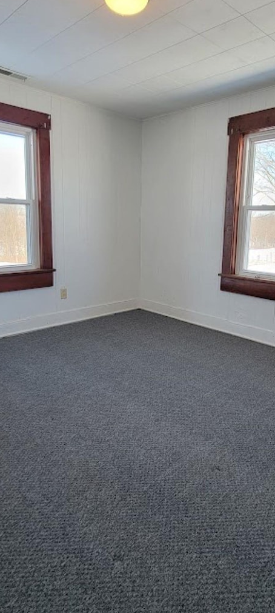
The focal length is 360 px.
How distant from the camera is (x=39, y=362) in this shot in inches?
126

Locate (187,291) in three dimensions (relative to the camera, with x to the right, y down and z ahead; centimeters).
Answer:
(62, -19, 445)

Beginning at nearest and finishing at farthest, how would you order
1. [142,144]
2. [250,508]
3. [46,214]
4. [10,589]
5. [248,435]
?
[10,589], [250,508], [248,435], [46,214], [142,144]

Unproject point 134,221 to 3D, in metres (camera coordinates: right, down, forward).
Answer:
(-0.04, -1.16, 4.85)

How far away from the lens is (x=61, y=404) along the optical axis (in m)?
2.50

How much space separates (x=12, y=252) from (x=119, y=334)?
1.41 meters

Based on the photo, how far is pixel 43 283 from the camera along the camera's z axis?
13.3 feet

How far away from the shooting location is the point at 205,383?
9.16 feet

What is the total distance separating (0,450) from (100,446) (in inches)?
21.0

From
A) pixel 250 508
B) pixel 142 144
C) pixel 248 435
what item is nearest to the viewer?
pixel 250 508

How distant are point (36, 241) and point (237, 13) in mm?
2756

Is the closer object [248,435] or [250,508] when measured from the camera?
[250,508]

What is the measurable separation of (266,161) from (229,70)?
933 millimetres

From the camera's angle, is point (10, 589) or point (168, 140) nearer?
point (10, 589)

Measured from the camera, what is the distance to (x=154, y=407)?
8.04ft

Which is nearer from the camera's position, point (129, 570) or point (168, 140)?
point (129, 570)

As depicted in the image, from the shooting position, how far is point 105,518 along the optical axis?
1566 mm

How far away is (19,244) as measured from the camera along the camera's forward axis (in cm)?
389

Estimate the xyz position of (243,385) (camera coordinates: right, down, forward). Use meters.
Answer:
(0.81, 0.59, 2.77)

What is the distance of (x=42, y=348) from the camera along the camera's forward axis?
11.6 ft

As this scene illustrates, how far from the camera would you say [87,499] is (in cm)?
167

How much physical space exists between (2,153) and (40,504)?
10.5 feet

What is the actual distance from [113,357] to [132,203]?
7.74 feet
